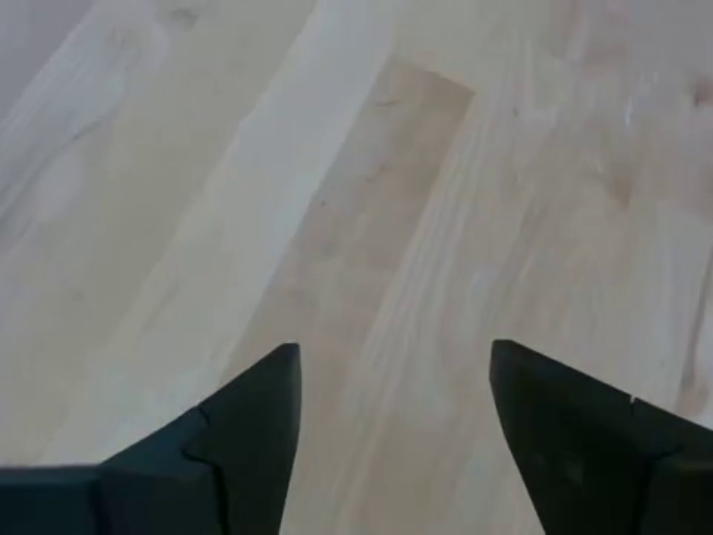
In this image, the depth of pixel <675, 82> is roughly 27 centimetres.
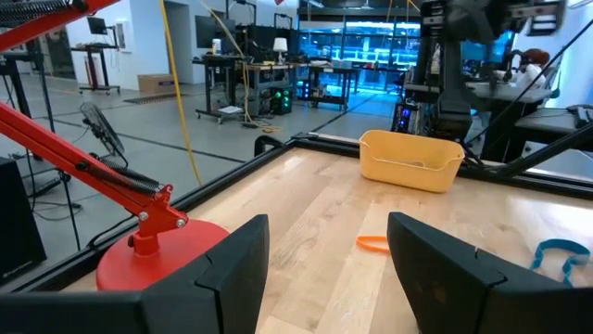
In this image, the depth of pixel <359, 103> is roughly 503 centimetres.
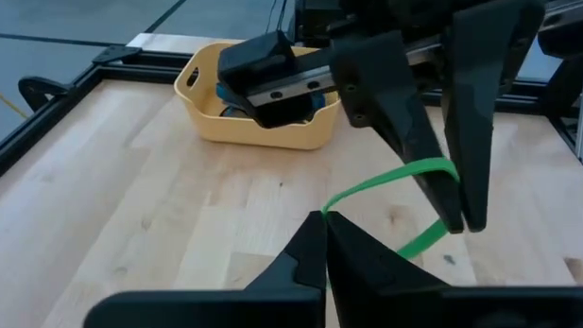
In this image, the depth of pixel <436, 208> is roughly 11 centimetres.
